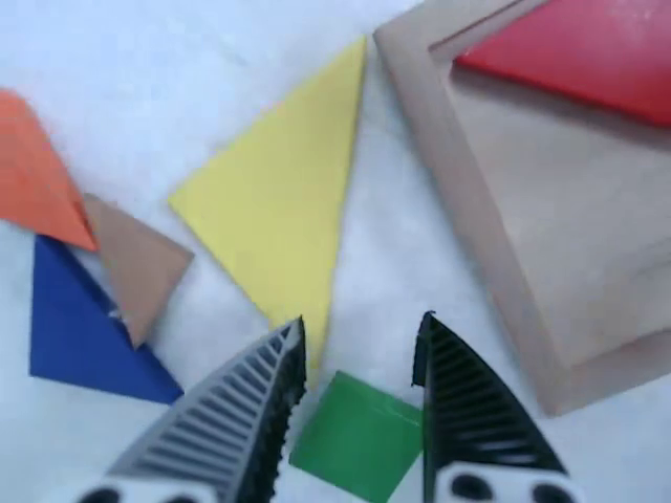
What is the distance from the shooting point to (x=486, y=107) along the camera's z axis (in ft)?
0.412

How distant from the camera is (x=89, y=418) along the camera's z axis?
16.0cm

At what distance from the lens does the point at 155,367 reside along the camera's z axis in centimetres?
14.8

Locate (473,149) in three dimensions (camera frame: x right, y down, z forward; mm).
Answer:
(37, -28, 129)

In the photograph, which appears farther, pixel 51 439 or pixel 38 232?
pixel 51 439

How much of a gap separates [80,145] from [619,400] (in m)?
0.179

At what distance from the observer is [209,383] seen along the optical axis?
98mm

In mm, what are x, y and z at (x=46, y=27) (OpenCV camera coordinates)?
(-77, -60, 125)

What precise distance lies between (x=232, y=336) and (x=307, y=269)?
3.3cm

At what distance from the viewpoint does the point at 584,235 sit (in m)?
0.134

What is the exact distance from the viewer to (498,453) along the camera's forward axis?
8.2 centimetres

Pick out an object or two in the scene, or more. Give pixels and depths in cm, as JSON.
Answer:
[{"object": "green square", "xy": [362, 434], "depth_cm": 15.1}, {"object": "small tan triangle", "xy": [131, 263], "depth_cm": 13.6}, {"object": "blue triangle", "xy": [85, 335], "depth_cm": 14.1}, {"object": "yellow triangle", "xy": [278, 220], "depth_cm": 13.7}]

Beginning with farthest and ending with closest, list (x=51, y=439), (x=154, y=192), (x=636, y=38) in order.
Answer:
(x=51, y=439)
(x=154, y=192)
(x=636, y=38)

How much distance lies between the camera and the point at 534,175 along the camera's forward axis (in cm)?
13.0

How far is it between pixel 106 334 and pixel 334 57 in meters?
0.103

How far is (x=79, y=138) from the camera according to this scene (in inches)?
5.26

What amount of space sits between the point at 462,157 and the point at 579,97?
0.103 ft

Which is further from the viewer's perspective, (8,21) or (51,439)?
(51,439)
